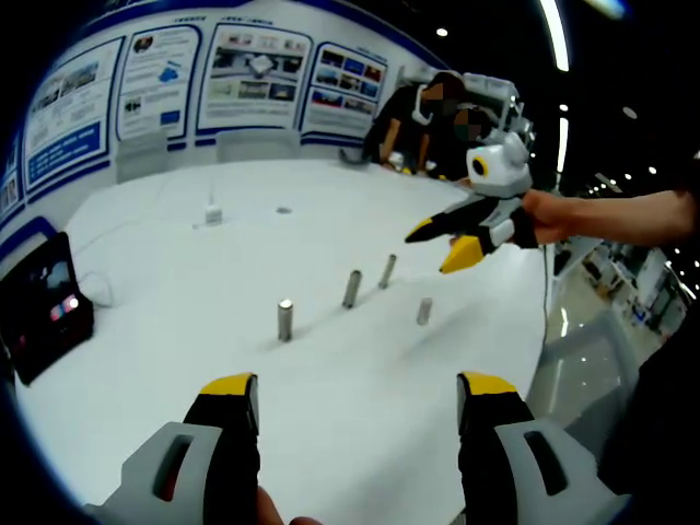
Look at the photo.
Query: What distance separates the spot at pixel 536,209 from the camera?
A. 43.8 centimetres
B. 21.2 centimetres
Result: B. 21.2 centimetres
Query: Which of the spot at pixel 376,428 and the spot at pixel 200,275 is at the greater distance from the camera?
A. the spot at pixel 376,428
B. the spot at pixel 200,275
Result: B. the spot at pixel 200,275
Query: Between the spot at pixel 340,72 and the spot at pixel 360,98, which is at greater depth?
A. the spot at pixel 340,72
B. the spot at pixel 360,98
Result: B. the spot at pixel 360,98
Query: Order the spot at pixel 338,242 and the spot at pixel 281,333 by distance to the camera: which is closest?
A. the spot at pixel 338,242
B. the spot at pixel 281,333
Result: B. the spot at pixel 281,333
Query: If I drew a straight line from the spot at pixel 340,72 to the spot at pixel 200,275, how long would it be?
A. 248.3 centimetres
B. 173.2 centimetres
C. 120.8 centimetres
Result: A. 248.3 centimetres
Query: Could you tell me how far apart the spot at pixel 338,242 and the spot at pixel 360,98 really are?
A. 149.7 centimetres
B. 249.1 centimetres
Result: B. 249.1 centimetres
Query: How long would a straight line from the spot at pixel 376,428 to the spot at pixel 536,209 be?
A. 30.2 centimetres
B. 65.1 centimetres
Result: A. 30.2 centimetres
